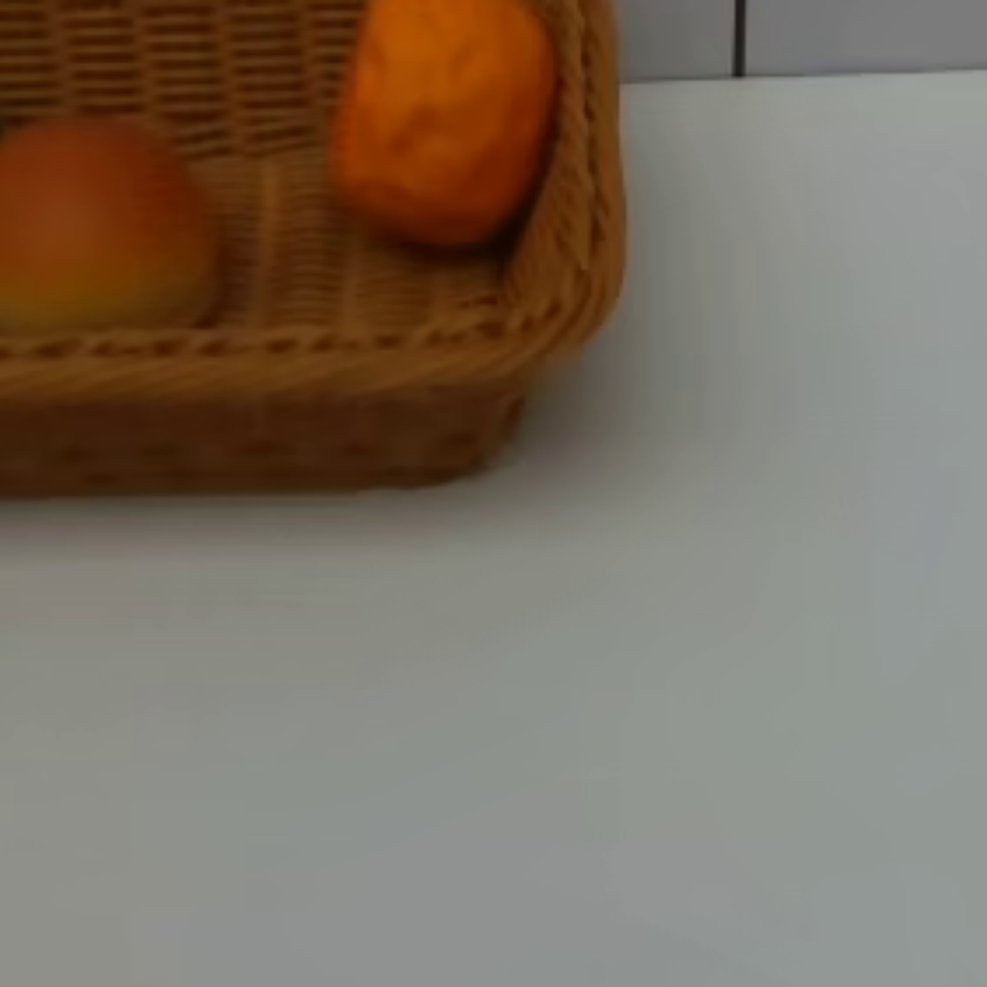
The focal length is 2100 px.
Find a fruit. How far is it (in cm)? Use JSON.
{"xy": [453, 75], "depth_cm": 54.5}
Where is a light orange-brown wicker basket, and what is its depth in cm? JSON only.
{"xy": [358, 362], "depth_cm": 48.2}
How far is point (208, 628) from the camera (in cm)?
52.1
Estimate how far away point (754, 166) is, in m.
0.644
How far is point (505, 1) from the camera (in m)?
0.563
